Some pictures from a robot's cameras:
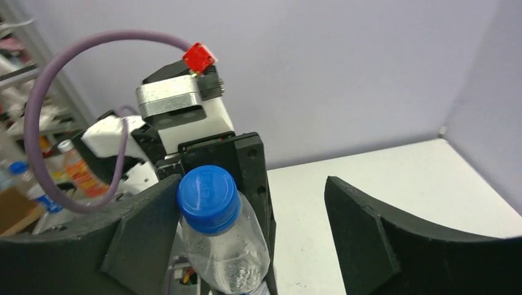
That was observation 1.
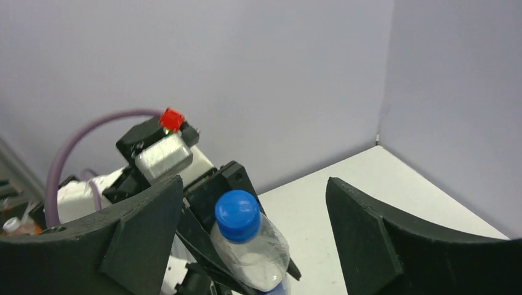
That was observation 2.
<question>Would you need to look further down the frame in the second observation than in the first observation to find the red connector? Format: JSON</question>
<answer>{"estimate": "yes"}</answer>
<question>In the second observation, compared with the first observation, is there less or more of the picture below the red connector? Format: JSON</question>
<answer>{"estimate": "less"}</answer>
